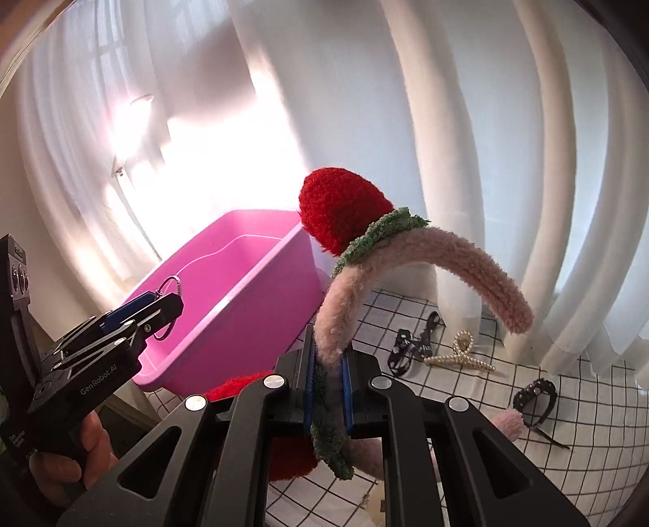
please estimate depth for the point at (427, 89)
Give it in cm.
16.1 centimetres
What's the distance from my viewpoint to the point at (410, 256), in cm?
9.9 centimetres
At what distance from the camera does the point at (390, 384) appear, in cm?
7.6 centimetres
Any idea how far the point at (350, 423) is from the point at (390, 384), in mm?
20 millimetres
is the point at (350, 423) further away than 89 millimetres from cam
No
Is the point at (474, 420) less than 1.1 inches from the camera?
No
